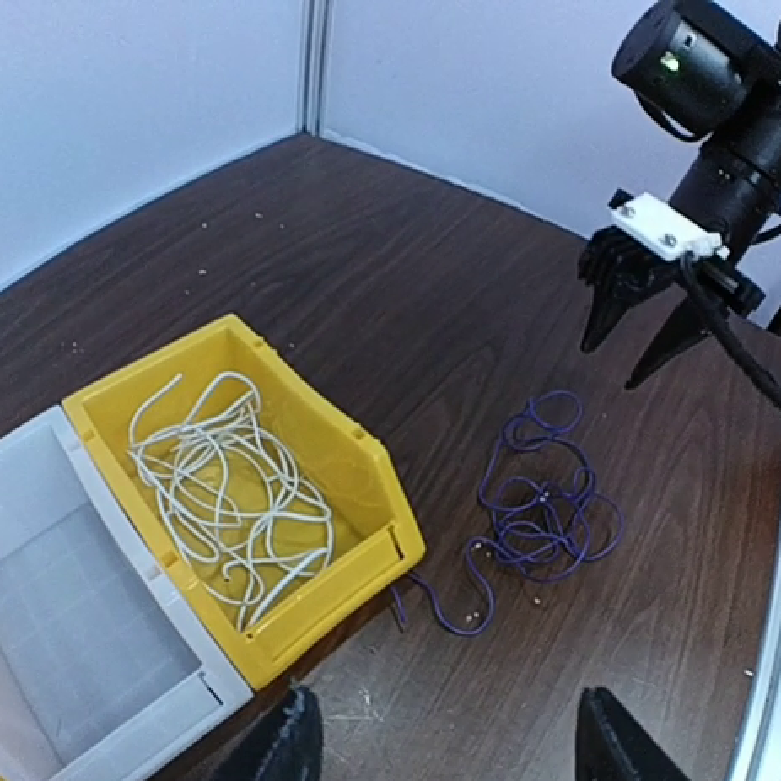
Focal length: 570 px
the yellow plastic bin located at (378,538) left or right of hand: left
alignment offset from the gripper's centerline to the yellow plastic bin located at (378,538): left 3.6 centimeters and down 8.7 centimeters
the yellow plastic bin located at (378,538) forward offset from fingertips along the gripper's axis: 17.4 centimeters
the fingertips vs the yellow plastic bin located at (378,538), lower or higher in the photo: lower
